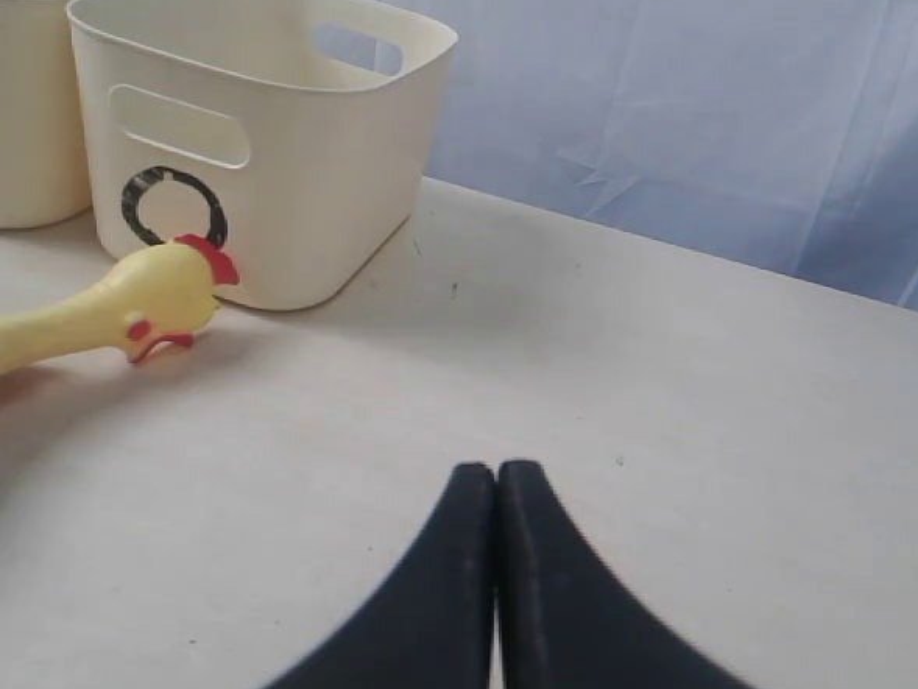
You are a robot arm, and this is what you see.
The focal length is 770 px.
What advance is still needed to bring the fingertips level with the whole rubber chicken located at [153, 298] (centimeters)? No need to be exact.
About 26 centimeters, forward only.
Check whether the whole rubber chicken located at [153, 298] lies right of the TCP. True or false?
False
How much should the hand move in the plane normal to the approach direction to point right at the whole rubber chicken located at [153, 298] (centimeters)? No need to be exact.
Move 17 centimeters left and 5 centimeters down.
